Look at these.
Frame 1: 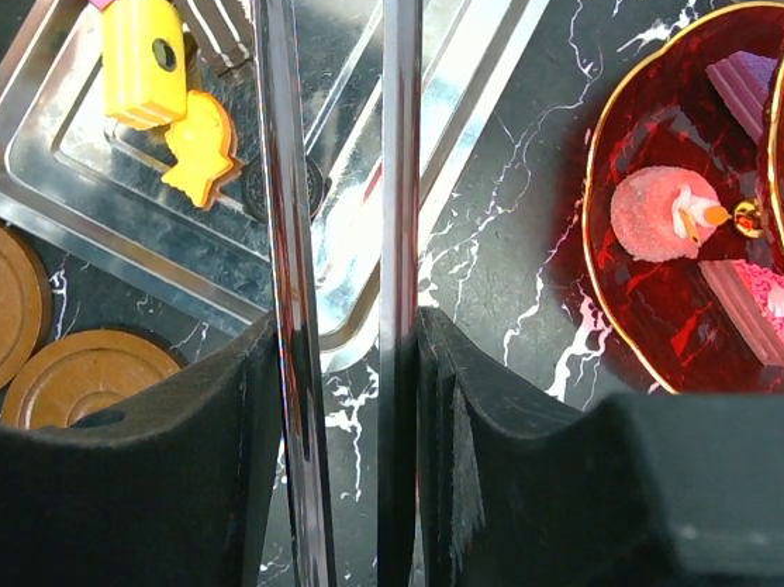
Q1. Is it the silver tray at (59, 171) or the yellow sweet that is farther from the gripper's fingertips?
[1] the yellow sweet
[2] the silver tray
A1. 2

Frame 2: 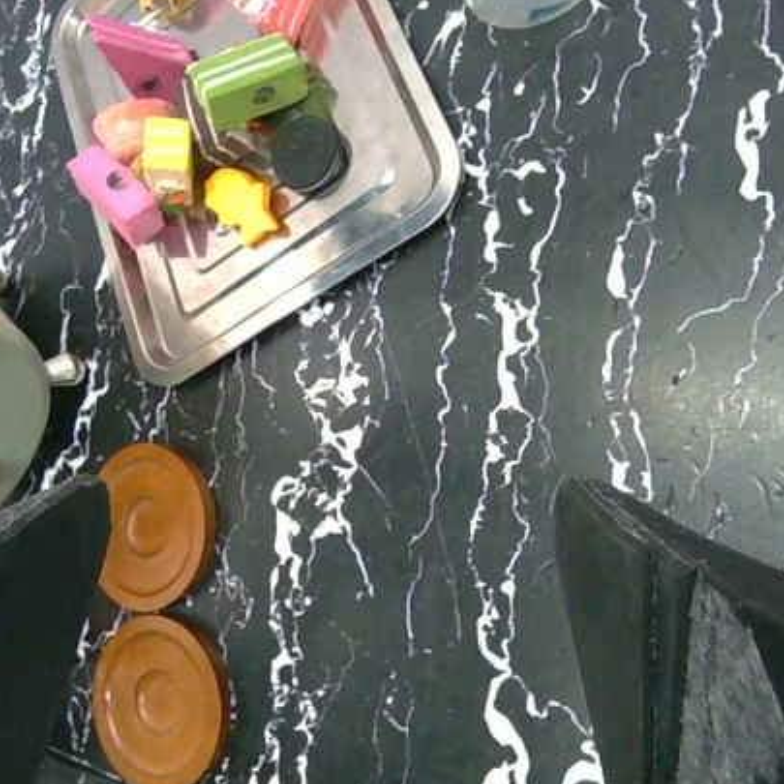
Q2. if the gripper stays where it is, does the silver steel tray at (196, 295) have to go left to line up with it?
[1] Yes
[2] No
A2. 2

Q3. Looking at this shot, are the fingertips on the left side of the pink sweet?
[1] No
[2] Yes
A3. 1

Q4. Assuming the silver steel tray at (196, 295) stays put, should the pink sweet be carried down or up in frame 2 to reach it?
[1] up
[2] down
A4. 2

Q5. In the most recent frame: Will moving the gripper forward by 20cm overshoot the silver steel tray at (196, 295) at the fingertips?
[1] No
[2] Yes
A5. 1

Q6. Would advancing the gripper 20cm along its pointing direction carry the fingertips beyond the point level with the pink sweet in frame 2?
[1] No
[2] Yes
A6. 1

